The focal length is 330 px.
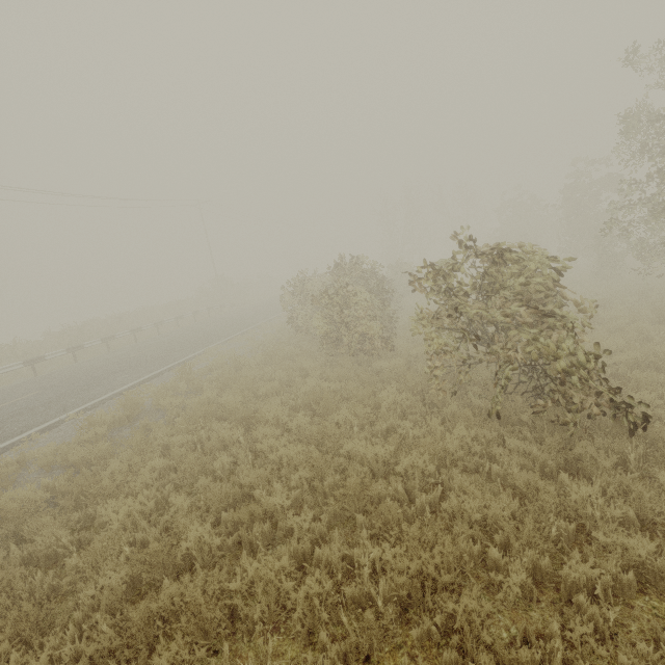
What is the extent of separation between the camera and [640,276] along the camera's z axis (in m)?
17.5

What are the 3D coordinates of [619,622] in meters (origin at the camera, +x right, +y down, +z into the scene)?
(2.74, 2.77, 3.17)

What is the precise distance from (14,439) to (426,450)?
10483 millimetres

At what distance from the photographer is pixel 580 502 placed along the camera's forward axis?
160 inches

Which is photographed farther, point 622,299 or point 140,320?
point 140,320

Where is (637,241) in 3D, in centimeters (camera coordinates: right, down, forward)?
(1198, -357, 1306)

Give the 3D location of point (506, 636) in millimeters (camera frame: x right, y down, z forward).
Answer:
(1675, 2924, 3199)

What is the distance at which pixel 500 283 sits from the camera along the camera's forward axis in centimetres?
607

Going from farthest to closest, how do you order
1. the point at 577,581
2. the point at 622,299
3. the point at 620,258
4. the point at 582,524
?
1. the point at 620,258
2. the point at 622,299
3. the point at 582,524
4. the point at 577,581

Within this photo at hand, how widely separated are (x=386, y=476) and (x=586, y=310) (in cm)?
453

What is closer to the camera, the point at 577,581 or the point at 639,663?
the point at 639,663

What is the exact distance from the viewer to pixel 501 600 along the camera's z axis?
352 cm

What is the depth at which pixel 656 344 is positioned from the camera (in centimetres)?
907

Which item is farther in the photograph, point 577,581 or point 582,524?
point 582,524

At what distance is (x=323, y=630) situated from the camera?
3.34 metres

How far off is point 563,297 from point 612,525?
377 cm

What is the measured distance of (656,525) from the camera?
13.5ft

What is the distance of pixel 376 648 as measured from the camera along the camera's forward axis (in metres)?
3.23

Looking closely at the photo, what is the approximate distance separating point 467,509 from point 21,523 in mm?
7103

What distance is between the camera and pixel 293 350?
1273cm

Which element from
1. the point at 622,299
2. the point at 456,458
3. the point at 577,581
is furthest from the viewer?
the point at 622,299

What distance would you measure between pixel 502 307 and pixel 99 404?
11.9 m

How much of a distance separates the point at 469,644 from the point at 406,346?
8.83 m
